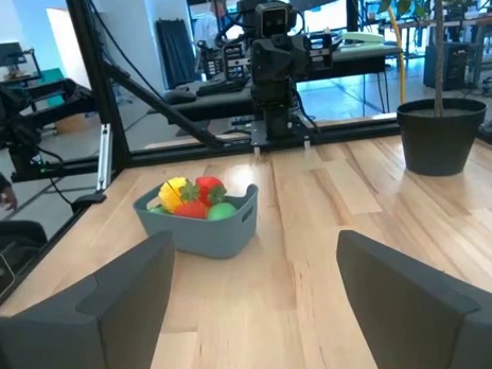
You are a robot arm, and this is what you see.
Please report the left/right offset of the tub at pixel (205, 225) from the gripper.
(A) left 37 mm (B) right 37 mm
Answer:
(A) left 37 mm
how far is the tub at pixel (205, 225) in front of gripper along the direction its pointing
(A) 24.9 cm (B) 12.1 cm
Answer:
(A) 24.9 cm
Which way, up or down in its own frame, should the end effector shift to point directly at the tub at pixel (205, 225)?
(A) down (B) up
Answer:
(A) down
